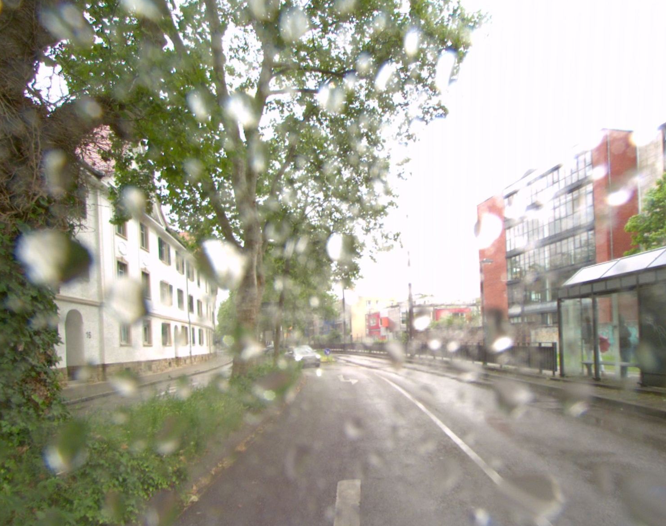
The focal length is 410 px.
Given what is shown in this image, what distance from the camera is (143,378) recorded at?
2278 centimetres

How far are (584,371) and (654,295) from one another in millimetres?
3481

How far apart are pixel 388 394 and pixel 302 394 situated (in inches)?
107

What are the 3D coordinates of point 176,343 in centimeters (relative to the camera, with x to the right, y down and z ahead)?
(-1226, 645, 3249)

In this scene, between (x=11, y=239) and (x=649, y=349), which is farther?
(x=649, y=349)

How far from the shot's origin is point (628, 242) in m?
33.0

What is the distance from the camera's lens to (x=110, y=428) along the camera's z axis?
653 cm

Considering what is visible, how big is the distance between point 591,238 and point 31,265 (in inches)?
1688

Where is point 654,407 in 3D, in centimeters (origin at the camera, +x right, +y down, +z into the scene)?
(628, 276, 723)

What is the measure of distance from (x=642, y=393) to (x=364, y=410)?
6100mm

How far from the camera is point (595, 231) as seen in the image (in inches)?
1453

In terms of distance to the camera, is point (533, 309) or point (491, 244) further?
point (491, 244)

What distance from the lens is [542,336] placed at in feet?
89.7

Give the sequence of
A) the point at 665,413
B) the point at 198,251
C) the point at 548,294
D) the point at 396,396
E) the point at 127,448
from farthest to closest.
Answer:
the point at 548,294, the point at 198,251, the point at 396,396, the point at 665,413, the point at 127,448

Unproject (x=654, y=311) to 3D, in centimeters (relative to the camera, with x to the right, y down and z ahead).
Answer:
(676, 100, 820)

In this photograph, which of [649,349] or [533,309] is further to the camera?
[533,309]

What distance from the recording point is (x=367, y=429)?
23.4 feet

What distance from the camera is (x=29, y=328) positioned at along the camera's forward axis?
11.8ft

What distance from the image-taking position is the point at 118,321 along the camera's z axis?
72.1 feet

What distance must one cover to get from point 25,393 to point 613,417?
30.7 feet

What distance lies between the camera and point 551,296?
38755 millimetres

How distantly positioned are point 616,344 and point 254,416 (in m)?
8.43

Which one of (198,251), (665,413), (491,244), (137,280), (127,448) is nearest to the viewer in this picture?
(127,448)
